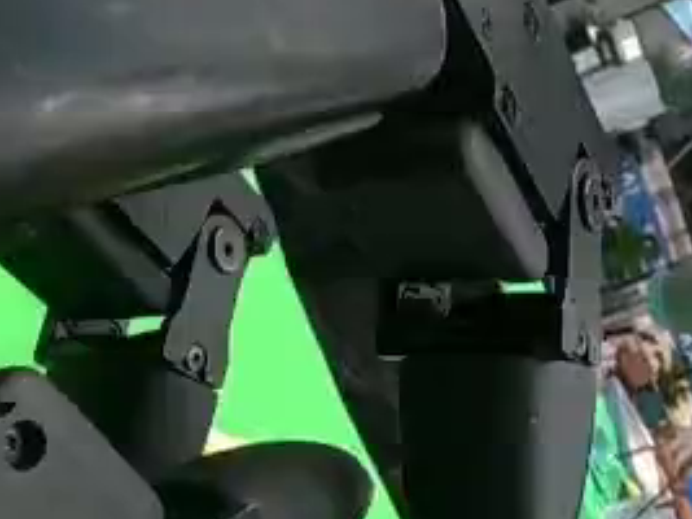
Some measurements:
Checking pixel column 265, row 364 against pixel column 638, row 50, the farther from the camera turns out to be pixel column 638, row 50.
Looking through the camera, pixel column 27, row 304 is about 14.2 inches away.
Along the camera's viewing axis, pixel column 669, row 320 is 71.4 inches out.
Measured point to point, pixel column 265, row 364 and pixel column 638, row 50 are 50.3 inches apart.
